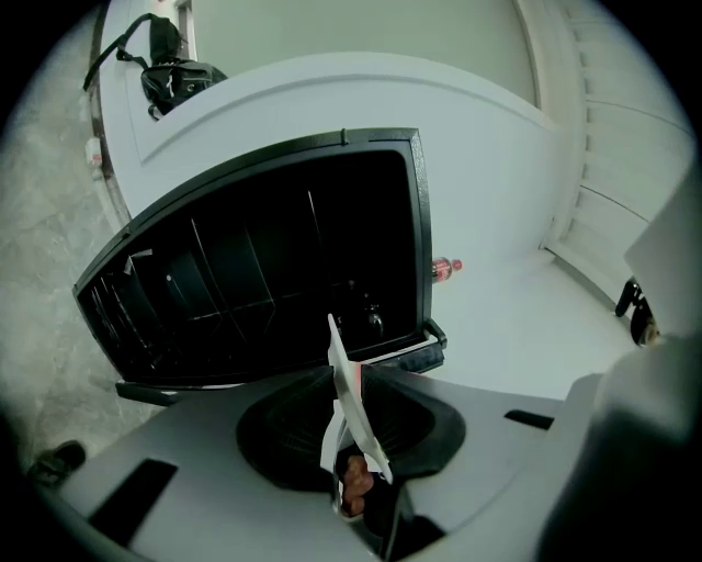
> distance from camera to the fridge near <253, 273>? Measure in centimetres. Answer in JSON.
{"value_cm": 50}
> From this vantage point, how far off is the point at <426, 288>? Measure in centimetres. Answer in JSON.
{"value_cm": 29}
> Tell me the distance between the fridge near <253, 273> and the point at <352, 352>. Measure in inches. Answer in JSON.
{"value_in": 16}
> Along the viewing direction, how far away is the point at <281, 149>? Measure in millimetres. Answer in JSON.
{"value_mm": 172}
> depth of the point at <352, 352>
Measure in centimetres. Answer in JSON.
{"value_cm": 31}
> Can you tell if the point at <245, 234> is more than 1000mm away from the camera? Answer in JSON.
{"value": false}
